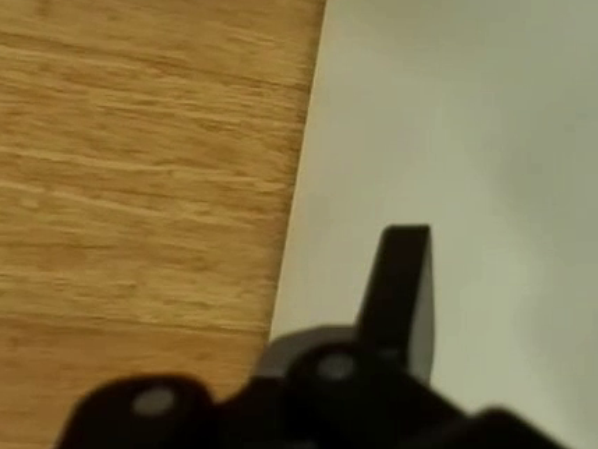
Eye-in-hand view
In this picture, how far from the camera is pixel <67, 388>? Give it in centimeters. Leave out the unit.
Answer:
116.5
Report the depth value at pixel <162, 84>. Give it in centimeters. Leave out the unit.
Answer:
110.4
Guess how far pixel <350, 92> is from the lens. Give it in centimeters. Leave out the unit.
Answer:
95.3
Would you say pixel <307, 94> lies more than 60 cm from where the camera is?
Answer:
yes
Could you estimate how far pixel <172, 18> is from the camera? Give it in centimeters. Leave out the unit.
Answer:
108.7
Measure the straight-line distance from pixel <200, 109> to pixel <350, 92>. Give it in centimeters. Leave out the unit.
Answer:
22.2
